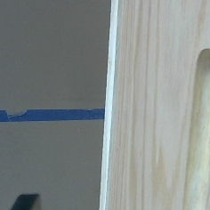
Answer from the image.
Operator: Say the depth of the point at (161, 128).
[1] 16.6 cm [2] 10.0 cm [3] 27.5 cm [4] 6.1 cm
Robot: [3]
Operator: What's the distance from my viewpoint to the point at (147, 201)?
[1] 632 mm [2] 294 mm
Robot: [2]
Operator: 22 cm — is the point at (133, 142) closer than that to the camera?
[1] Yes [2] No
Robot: [2]
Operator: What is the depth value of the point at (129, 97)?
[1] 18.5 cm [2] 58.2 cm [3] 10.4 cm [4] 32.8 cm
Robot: [4]
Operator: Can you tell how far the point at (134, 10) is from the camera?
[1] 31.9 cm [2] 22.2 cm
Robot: [1]
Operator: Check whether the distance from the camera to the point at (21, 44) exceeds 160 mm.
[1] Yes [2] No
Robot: [1]
